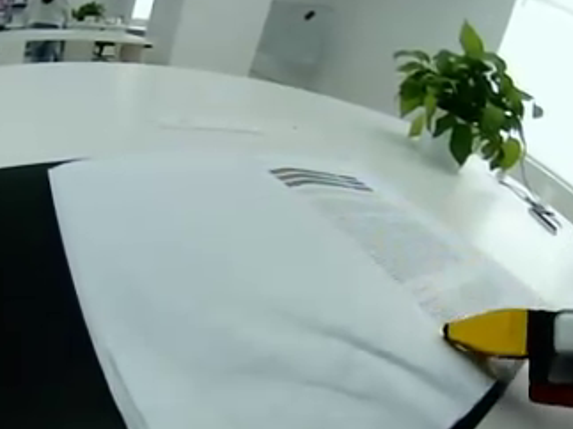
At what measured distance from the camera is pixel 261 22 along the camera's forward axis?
2856 millimetres

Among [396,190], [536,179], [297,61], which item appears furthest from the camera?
[297,61]

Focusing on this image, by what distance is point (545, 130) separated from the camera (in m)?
1.973

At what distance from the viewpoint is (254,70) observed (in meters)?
3.680

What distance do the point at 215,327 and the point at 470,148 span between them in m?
0.805

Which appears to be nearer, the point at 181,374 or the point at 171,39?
the point at 181,374

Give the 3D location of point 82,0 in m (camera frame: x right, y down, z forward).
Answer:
(-3.509, -4.222, 5.379)

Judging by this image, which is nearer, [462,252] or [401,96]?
[462,252]

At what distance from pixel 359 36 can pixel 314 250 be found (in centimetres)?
305.2

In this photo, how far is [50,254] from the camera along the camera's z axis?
0.173 metres

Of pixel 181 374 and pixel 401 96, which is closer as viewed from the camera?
pixel 181 374

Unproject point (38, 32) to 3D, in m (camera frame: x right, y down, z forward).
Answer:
(-1.623, -1.382, 1.962)

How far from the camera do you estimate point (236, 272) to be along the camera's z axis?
0.670 feet

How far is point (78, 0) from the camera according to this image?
5339mm

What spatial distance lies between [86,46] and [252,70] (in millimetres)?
2269

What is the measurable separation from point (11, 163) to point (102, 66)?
66.0cm

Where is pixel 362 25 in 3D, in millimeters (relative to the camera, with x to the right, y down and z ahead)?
(646, -1589, 2787)

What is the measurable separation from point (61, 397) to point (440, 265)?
11.33 inches

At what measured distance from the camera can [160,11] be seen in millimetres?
2572

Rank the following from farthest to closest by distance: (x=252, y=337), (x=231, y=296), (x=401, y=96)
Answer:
(x=401, y=96) > (x=231, y=296) > (x=252, y=337)

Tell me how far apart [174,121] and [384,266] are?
330 millimetres

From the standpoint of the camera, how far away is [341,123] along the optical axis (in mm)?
843

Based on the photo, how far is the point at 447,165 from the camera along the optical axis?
86.1 centimetres
